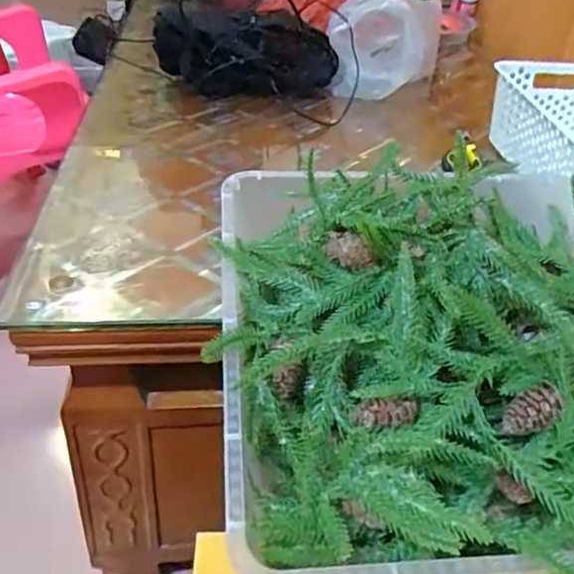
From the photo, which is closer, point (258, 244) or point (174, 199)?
point (258, 244)

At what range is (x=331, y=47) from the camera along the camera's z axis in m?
1.045

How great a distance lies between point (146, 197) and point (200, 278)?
176 mm

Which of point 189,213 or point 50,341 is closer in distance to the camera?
point 50,341

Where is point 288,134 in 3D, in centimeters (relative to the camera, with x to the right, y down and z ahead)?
(0.2, -23.9, 93.3)

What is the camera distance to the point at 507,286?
13.76 inches

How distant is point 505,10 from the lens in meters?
1.343

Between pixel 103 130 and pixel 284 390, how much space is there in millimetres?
631

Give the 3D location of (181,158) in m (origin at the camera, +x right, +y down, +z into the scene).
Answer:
(-0.145, -0.176, 0.824)

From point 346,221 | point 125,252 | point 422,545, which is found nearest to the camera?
point 422,545

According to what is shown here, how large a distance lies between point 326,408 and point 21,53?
64.94 inches

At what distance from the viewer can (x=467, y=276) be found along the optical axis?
1.195 ft

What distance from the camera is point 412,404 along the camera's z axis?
1.094 ft

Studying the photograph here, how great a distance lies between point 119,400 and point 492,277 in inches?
17.08

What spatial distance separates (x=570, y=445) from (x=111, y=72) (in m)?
0.991

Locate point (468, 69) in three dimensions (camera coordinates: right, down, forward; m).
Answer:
(0.383, -0.459, 1.253)

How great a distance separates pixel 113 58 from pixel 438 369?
1.067m

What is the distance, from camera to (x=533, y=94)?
897mm

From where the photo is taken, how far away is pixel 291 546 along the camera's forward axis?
12.25 inches

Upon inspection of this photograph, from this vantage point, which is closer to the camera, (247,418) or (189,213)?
(247,418)

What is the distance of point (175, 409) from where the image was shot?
0.663m

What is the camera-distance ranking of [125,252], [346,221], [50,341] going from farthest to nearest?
[125,252] > [50,341] > [346,221]

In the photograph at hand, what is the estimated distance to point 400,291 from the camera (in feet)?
1.097
